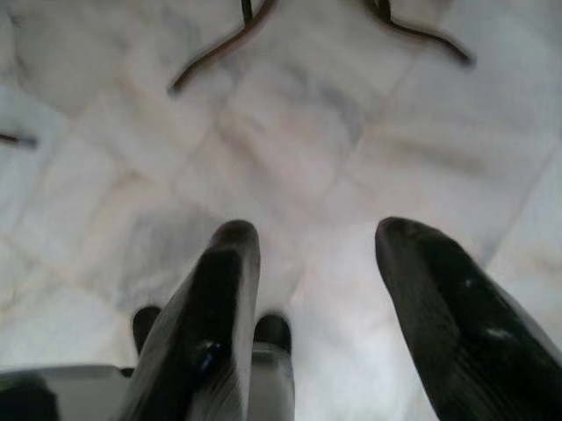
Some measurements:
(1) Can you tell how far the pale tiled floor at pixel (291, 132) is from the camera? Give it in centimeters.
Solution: 73.0 cm
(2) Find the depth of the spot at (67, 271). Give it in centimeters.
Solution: 70.1 cm
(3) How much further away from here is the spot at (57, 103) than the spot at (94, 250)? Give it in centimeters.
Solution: 14.2 cm
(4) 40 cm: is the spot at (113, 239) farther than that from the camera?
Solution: Yes
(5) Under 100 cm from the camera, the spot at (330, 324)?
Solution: Yes
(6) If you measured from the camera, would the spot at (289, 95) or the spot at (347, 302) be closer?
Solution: The spot at (347, 302)
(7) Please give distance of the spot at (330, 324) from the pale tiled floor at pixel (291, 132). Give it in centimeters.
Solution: 38.2 cm
